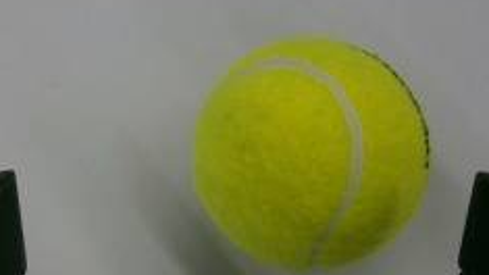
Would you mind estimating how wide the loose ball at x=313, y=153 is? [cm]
6.0 cm

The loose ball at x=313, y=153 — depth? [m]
0.103 m

